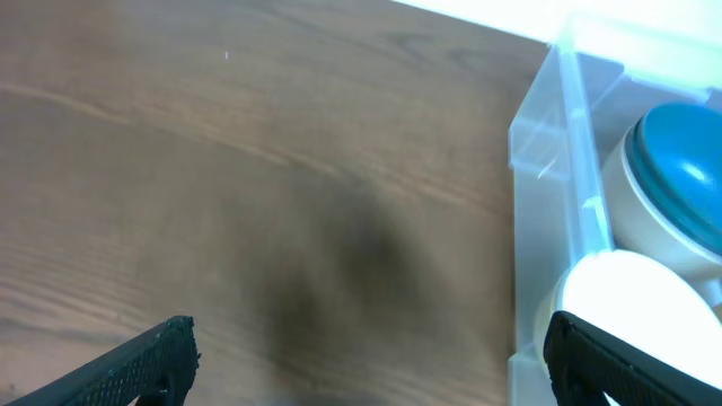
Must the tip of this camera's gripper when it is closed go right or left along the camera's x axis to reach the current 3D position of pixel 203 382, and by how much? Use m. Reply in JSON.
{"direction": "left", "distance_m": 0.108}

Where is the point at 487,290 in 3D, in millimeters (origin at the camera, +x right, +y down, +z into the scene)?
(109, 76, 322)

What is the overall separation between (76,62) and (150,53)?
7.2 cm

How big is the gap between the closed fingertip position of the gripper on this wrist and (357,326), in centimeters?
20.1

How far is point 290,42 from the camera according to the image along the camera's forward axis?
0.46 m

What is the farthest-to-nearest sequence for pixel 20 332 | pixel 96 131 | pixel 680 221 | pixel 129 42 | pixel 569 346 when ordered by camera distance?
pixel 129 42 > pixel 96 131 > pixel 680 221 > pixel 20 332 > pixel 569 346

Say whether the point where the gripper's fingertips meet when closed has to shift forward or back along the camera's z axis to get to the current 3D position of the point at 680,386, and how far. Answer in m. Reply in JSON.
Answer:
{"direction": "back", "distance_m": 0.037}

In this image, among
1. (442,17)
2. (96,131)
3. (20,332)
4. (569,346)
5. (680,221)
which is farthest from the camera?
(442,17)

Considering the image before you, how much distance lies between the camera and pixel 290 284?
0.969 feet

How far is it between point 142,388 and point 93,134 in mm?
351

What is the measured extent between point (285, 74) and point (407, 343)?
1.046ft

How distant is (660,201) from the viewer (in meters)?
0.29

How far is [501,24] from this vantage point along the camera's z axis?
1.830 feet

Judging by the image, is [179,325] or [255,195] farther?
[255,195]

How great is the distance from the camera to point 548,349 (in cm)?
9.5

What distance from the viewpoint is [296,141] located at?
0.37 metres

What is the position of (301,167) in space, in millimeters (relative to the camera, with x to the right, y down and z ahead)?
(-60, -36, 358)

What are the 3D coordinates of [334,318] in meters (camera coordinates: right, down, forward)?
(-0.023, 0.090, 0.287)

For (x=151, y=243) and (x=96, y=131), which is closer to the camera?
(x=151, y=243)

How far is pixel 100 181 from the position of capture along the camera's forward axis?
31.5cm

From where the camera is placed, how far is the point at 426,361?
0.28 metres

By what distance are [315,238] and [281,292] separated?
0.06 metres

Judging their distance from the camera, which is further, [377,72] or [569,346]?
[377,72]

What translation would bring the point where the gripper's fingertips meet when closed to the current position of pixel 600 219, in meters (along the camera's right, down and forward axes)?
(0.139, -0.025, 0.116)

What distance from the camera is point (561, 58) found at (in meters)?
0.30

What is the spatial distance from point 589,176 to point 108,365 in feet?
0.82

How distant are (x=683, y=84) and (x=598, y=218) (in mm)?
263
